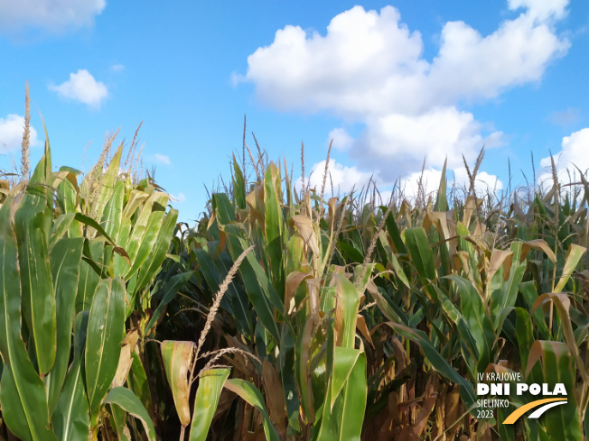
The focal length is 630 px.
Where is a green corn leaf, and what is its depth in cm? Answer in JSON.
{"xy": [37, 265], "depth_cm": 161.9}
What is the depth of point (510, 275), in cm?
199.7
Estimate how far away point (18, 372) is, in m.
1.608
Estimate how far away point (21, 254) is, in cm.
162.1
